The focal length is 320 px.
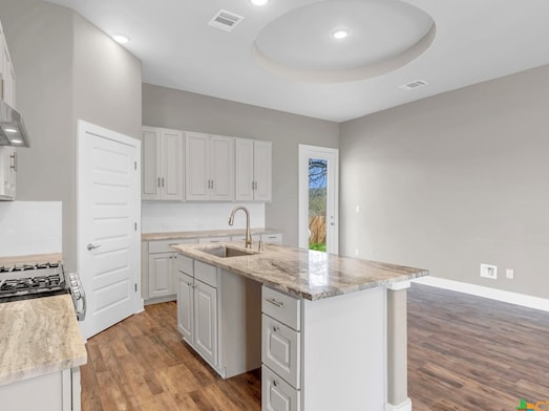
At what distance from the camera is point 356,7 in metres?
2.95

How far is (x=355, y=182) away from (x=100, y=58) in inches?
188

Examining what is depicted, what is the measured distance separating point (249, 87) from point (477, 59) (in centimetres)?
287

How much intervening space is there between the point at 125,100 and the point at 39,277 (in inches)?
91.4

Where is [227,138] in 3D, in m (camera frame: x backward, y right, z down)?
(-4.88, -0.73, -1.02)

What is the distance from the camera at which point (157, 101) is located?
4559mm

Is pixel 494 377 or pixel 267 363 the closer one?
pixel 267 363

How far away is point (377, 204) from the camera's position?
5953 millimetres

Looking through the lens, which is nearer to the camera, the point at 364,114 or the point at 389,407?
the point at 389,407

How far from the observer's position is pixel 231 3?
2695 millimetres

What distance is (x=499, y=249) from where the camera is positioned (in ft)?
14.1

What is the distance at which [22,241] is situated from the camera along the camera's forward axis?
8.38 ft

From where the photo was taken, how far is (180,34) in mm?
3193

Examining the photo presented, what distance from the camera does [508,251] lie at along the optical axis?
4.22 meters

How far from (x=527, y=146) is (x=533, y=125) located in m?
0.26

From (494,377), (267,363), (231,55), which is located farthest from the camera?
(231,55)

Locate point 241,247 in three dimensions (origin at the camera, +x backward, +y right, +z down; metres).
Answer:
(-2.87, -0.30, 0.38)

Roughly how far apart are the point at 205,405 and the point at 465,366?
6.67ft

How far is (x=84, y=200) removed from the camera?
2.91 m

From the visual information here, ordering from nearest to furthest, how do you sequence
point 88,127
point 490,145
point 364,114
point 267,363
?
point 267,363
point 88,127
point 490,145
point 364,114

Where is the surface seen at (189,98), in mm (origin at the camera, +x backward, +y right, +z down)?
(-4862, -1302, -1641)

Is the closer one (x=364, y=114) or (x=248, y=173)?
(x=248, y=173)

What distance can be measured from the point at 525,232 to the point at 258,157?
3790 mm
